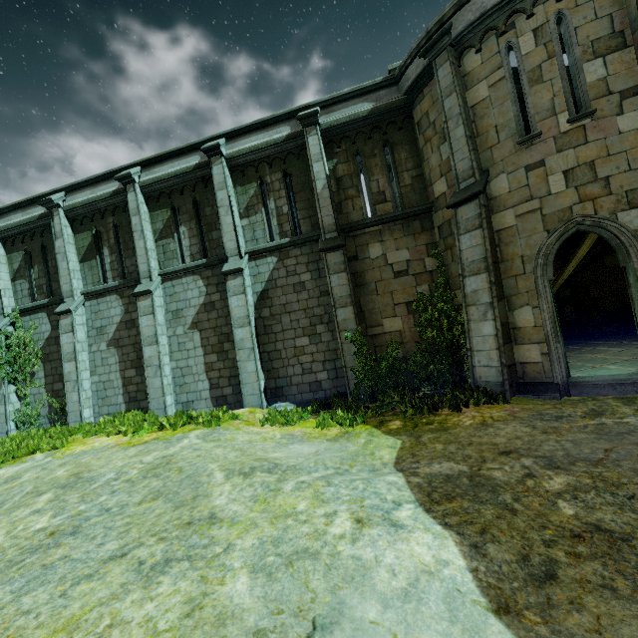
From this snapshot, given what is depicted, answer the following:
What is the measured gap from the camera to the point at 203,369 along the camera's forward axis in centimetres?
1180

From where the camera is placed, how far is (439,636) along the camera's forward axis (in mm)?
2307

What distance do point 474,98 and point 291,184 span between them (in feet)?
19.8

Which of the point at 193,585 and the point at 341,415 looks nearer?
the point at 193,585

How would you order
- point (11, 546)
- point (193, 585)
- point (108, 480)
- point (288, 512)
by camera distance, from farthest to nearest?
point (108, 480) > point (11, 546) > point (288, 512) > point (193, 585)

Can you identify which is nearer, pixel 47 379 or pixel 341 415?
pixel 341 415

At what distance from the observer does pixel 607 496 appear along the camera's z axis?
3633 millimetres

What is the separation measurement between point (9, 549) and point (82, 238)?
1263 cm

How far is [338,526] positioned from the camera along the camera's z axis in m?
3.43

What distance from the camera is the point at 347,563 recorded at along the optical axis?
295 cm

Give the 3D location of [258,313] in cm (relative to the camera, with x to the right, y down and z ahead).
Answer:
(-218, -20, 1152)

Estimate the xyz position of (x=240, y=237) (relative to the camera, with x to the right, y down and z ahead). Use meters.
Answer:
(-2.86, -2.97, 11.66)

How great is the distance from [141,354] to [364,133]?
38.1ft

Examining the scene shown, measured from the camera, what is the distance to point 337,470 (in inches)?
211

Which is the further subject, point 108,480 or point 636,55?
point 636,55

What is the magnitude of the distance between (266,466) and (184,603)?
2827 mm

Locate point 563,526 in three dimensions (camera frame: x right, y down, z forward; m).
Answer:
(2.50, 2.13, 3.26)

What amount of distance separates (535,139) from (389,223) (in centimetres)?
436

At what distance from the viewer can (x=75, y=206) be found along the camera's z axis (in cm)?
1305

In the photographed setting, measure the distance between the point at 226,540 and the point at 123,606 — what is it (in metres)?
0.98

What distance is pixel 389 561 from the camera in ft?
9.59

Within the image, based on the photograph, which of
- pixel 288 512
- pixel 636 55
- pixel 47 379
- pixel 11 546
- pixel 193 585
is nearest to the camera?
pixel 193 585

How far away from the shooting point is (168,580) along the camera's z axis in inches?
118
